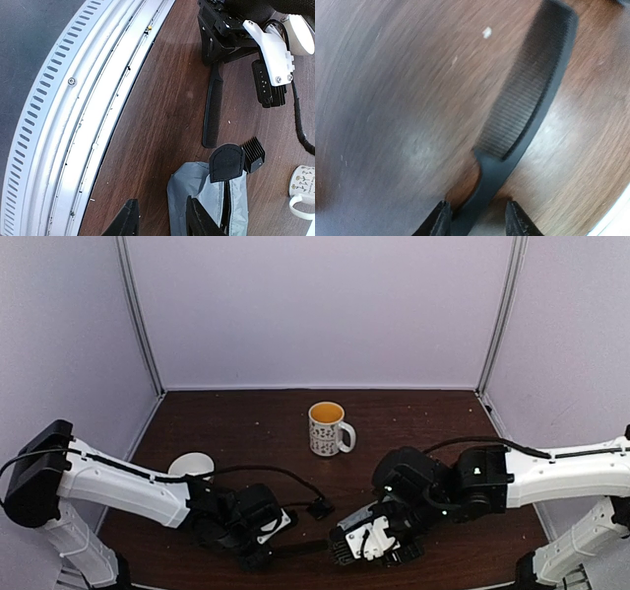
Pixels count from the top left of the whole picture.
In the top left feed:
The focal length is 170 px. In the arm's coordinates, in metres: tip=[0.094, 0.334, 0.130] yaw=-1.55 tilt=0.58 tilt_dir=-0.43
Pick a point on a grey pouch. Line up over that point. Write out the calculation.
Grey pouch: pixel (206, 196)
Where the gripper would land: (136, 168)
Error right in the image ≈ 0.050 m
Error up in the image ≈ -0.013 m
Image right, in the arm's axes = (cos(yaw), sin(yaw)) = (cos(-1.55), sin(-1.55)) = (0.021, -1.000)
Image up, in the arm's axes = (-sin(yaw), cos(yaw)) = (1.000, 0.021)
Move = error right * image right + error up * image up = 0.050 * (0.021, -1.000) + (-0.013) * (1.000, 0.021) = (-0.012, -0.050) m
Target = tip + move = (0.094, 0.334) + (-0.012, -0.050) = (0.082, 0.284) m
Length of the move = sqrt((-0.012)^2 + (-0.050)^2) = 0.051 m
Lined up before the move (within 0.02 m)? 0.051 >= 0.02, so no
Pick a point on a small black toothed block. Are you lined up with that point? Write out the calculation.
Small black toothed block: pixel (254, 147)
Where the gripper would land: (136, 168)
Error right in the image ≈ 0.194 m
Error up in the image ≈ 0.015 m
Image right, in the arm's axes = (cos(yaw), sin(yaw)) = (cos(-1.55), sin(-1.55)) = (0.021, -1.000)
Image up, in the arm's axes = (-sin(yaw), cos(yaw)) = (1.000, 0.021)
Move = error right * image right + error up * image up = 0.194 * (0.021, -1.000) + 0.015 * (1.000, 0.021) = (0.019, -0.194) m
Target = tip + move = (0.094, 0.334) + (0.019, -0.194) = (0.113, 0.140) m
Length of the move = sqrt(0.019^2 + (-0.194)^2) = 0.195 m
Lined up (within 0.02 m)? 0.195 >= 0.02, so no
